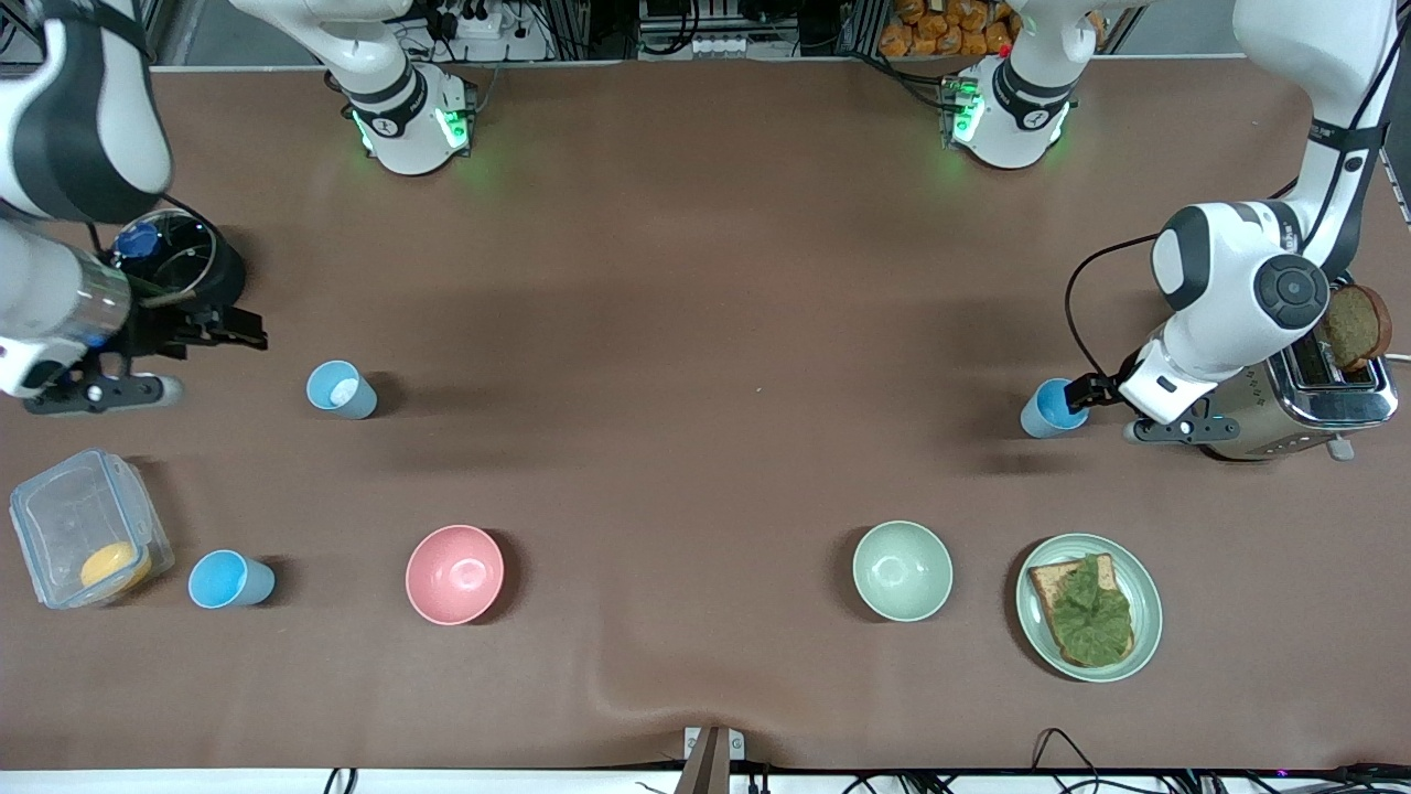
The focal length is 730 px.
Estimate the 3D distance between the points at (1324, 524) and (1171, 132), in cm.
69.4
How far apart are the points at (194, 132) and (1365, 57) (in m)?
1.661
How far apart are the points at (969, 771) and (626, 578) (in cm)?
51.7
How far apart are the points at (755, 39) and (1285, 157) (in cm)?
144.7
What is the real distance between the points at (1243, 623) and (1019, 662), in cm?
31.6
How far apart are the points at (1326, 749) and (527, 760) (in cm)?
103.3
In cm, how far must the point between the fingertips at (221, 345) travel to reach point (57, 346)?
20.8
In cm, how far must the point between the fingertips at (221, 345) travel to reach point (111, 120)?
33.9
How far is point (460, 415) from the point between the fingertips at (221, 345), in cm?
37.1
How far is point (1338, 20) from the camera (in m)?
0.601
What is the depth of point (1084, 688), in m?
0.964
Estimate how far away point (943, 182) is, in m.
1.254
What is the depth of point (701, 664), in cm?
98.7
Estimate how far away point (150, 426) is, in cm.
113.0
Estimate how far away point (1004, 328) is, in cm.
115.9
